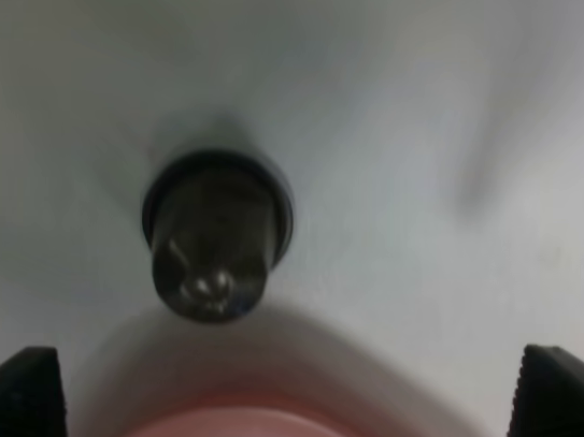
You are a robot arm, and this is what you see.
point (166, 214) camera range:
13.9 cm
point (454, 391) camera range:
18.0 cm
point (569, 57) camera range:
14.3 cm
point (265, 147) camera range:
14.7 cm
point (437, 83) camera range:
14.4 cm
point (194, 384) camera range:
17.3 cm
